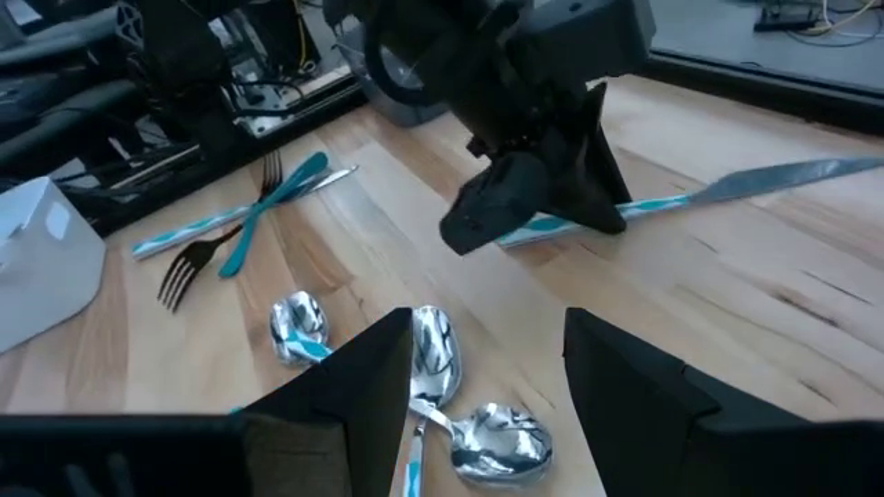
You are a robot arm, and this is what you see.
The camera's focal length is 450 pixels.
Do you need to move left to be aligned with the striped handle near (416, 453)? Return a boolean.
True
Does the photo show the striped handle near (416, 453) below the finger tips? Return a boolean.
True
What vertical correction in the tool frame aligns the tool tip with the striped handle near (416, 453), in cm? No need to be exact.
11 cm down
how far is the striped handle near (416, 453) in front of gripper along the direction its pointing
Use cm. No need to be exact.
7 cm
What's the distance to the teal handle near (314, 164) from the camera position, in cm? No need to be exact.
45 cm
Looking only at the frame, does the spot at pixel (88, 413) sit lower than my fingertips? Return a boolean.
True
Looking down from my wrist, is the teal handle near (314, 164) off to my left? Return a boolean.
True
